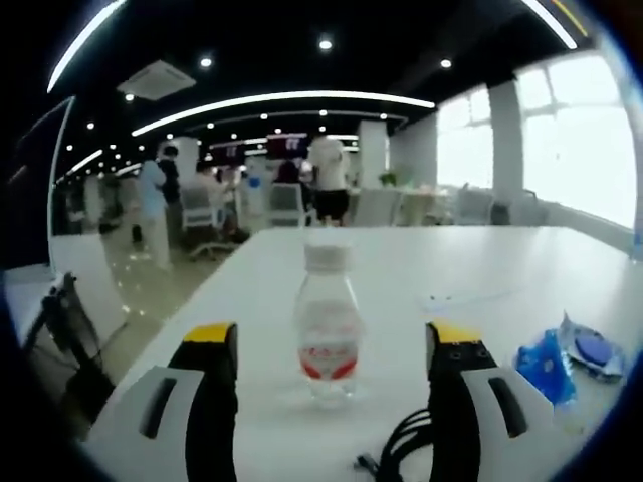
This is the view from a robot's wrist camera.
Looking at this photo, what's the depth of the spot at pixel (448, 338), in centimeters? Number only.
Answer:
7.8
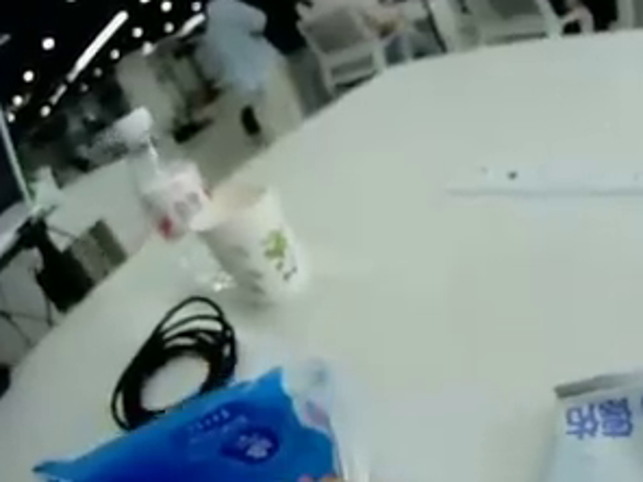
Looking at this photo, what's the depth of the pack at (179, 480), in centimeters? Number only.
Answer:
13.6
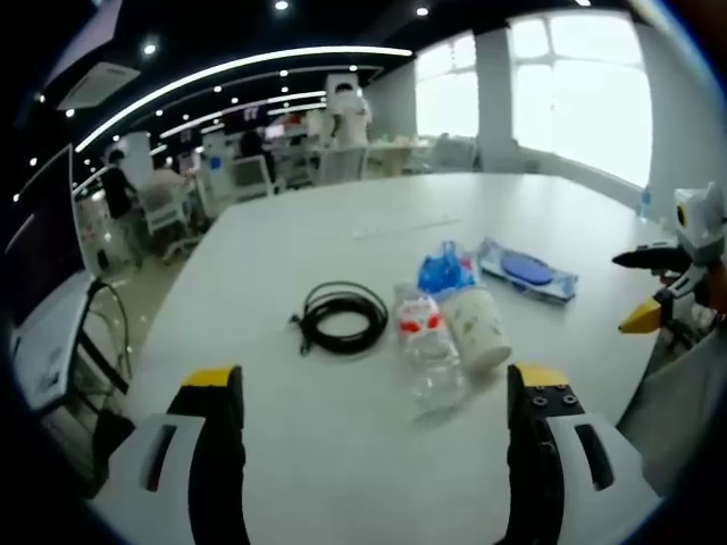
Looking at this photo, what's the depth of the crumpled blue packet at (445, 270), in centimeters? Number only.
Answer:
38.1
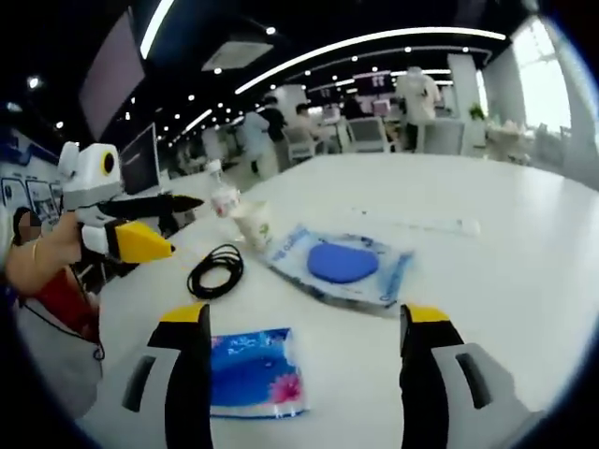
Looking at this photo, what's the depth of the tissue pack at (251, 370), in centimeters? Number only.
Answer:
13.9
